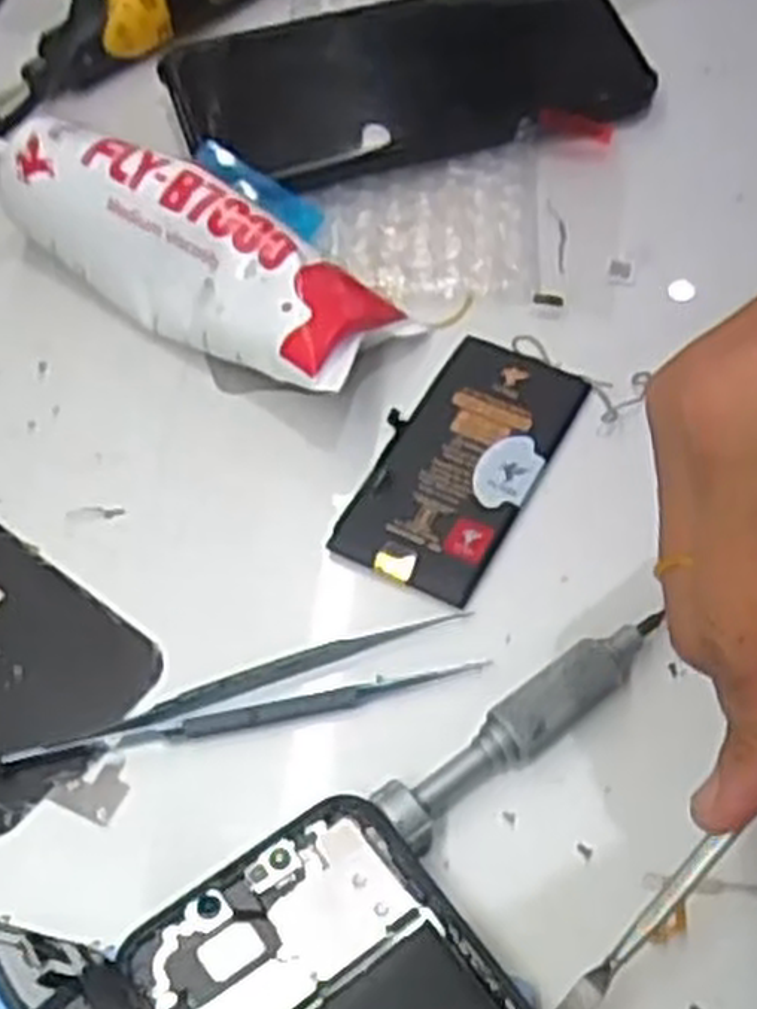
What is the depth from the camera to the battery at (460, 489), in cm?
33.9
